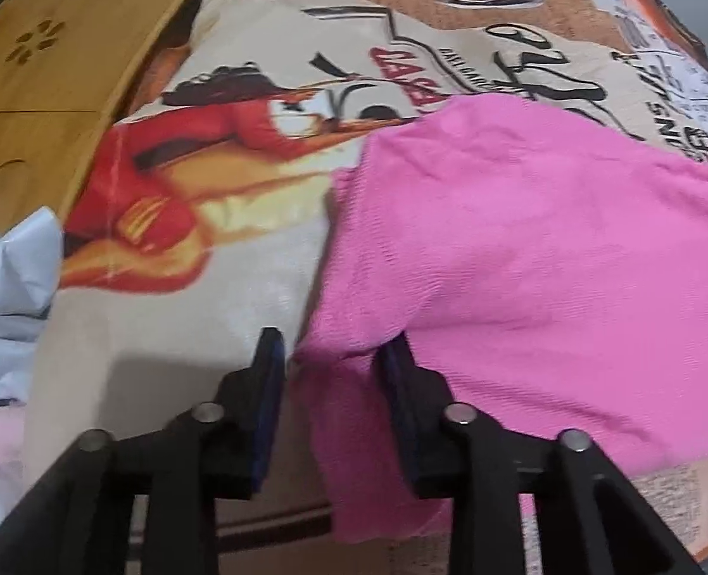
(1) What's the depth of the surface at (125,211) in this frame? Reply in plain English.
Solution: From the viewpoint of this photo, the surface at (125,211) is 13.3 centimetres away.
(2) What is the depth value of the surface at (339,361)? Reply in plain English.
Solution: The surface at (339,361) appears at a camera distance of 10.7 centimetres.
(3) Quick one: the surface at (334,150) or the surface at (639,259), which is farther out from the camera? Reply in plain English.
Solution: When the surface at (639,259) and the surface at (334,150) are compared by camera distance, the farther is the surface at (334,150).
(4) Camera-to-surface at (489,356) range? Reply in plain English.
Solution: The depth of the surface at (489,356) is 11.3 centimetres.
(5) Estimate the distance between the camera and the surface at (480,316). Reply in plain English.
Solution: The surface at (480,316) lies at roughly 11.4 centimetres from the camera.
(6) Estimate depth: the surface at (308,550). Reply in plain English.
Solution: Measured from the camera, the surface at (308,550) is 11.4 centimetres away.
